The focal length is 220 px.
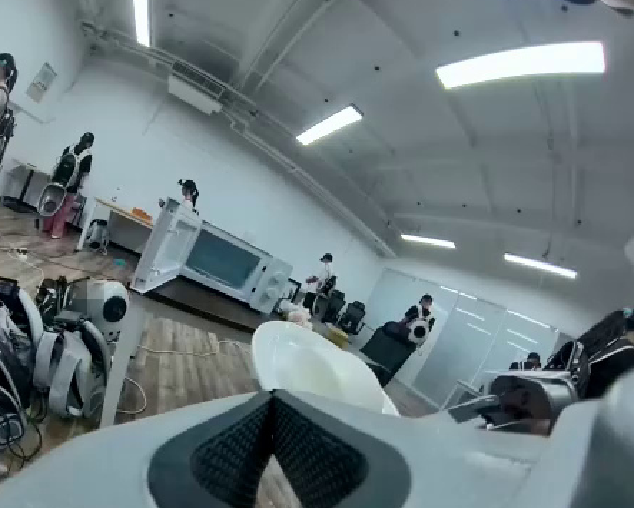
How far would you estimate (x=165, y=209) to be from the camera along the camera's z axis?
432 mm

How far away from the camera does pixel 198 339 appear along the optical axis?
177.1cm

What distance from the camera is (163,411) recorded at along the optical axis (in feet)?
2.59

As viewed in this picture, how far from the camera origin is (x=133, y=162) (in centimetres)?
281.4

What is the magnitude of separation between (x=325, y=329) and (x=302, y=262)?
3.63m

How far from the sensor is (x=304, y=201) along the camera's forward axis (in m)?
4.62

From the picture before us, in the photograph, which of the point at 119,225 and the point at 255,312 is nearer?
the point at 255,312

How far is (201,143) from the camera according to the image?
11.164 feet

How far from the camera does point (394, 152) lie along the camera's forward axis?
386.7 cm

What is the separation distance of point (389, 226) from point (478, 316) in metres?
2.80

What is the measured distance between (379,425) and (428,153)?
4328 millimetres

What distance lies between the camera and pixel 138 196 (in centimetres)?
293.9

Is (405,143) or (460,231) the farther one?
(460,231)

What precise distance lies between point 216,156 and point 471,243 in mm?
5888

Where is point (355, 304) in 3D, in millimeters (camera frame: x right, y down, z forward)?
(955, 1196, 5182)

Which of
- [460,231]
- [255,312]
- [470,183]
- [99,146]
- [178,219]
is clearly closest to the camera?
[178,219]

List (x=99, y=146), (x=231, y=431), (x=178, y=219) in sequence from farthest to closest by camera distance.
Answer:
(x=99, y=146)
(x=178, y=219)
(x=231, y=431)

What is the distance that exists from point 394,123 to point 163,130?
12.538ft

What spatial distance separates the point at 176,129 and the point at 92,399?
419.5 cm

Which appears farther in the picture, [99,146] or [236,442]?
[99,146]

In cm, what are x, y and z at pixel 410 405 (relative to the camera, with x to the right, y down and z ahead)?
(167.9, 248.0, 307.4)

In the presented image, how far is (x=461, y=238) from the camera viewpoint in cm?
492.7

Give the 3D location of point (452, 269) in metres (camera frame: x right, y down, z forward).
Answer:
(3.283, 0.300, 4.955)
